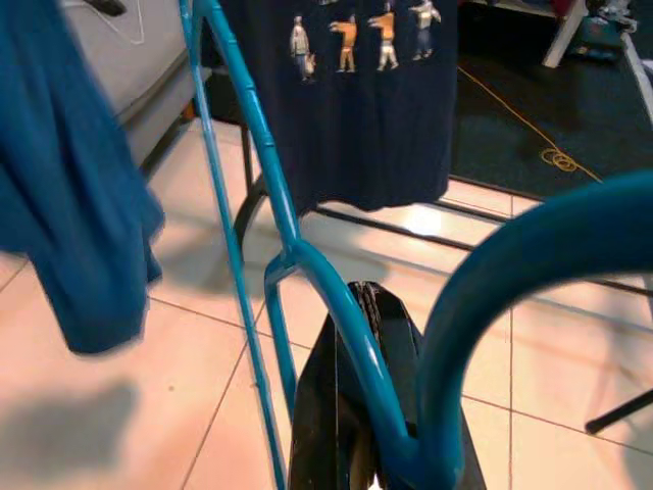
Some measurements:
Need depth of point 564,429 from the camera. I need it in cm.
81.6 cm
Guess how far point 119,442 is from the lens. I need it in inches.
29.1 in
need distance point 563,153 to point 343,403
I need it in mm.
1458 mm
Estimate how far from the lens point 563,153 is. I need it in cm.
128.9 cm
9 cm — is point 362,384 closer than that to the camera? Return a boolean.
true
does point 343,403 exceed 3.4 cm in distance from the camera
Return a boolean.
true
